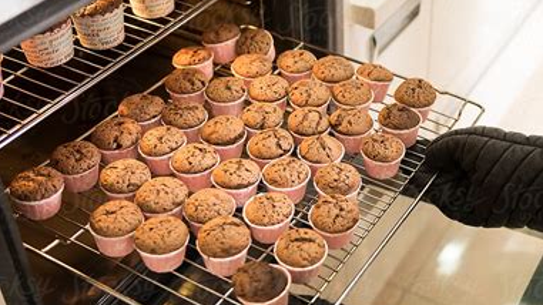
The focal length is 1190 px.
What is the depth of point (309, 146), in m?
1.235
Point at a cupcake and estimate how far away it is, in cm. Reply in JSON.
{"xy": [114, 227], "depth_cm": 113.1}
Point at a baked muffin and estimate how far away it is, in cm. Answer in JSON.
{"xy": [161, 195], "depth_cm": 117.0}
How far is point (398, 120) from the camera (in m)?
1.243
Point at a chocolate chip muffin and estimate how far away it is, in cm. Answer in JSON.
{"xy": [161, 235], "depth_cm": 112.2}
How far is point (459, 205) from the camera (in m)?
1.201
